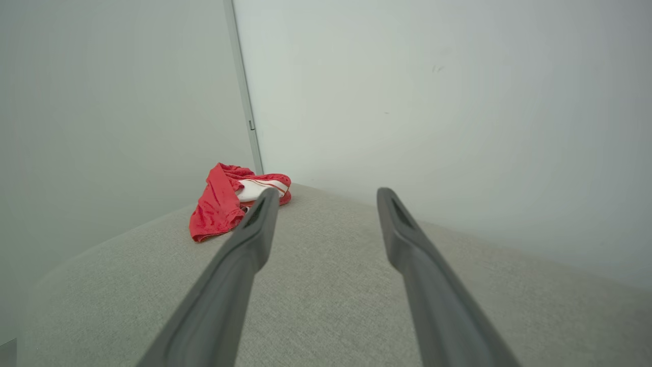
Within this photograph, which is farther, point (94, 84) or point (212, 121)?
point (212, 121)

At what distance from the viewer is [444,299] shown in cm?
6.2

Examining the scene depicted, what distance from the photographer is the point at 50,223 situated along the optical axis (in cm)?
56.7

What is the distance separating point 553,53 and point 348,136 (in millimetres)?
436

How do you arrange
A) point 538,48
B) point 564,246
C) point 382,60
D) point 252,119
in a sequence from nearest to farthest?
point 538,48
point 564,246
point 382,60
point 252,119

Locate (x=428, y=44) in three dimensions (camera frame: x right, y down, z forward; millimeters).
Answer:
(206, -273, 488)

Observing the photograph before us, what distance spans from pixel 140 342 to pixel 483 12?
677mm

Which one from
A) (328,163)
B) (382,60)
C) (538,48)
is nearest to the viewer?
(538,48)

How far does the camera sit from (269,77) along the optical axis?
0.82 m

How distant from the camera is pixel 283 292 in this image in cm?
28.6

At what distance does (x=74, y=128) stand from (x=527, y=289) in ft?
3.03

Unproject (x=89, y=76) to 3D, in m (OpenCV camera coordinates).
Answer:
(-0.573, -0.254, 0.579)

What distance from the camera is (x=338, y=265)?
32.2 cm

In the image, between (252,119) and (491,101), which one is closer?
(491,101)

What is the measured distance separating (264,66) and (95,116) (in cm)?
48.7

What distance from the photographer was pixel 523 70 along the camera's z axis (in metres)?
0.41

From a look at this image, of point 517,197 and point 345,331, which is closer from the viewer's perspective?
point 345,331

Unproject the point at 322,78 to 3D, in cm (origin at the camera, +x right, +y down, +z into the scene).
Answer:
(-0.7, -28.1, 68.3)

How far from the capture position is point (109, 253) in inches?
15.80

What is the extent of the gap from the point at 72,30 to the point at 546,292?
1.00 m

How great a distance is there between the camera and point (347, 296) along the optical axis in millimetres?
276

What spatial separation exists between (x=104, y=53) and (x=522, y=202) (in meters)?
1.00

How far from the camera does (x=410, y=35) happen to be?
50.7 centimetres
